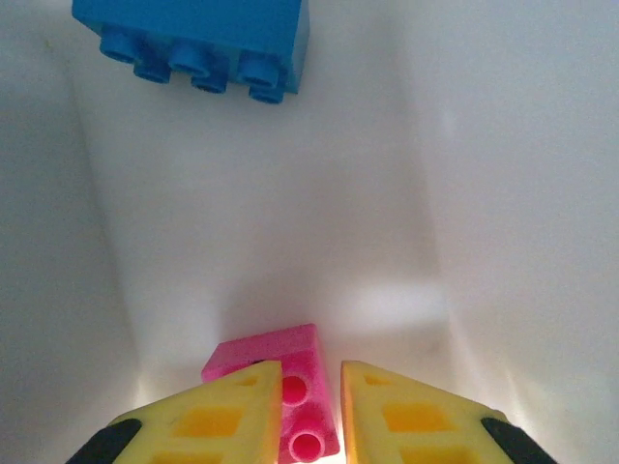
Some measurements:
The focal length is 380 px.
Prompt: is the blue lego at <193, 39> right of your jaws?
Response: no

Prompt: For the pink lego at <305, 387> to reach the blue lego at <193, 39>, which vertical direction in the image does it need to move?
Response: up

Prompt: which direction does the pink lego at <305, 387> need to be dragged to reach the blue lego at <193, 39>, right or left?
Response: left

Prompt: After a forward step of 9 millimetres, would the gripper's fingertips sit beyond the blue lego at <193, 39>?
Response: no

